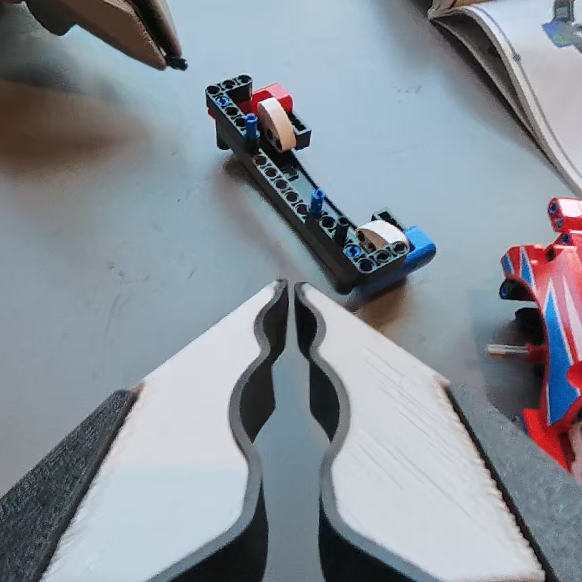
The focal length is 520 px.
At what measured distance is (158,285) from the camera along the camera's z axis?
0.21 metres

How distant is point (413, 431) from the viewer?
0.09 metres

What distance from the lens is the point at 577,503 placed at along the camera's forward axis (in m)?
0.07

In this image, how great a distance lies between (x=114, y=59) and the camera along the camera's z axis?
302 millimetres

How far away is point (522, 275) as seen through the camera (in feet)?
0.62

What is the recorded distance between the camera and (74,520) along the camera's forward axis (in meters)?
0.07

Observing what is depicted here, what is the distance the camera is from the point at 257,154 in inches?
9.10

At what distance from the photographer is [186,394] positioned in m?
0.09
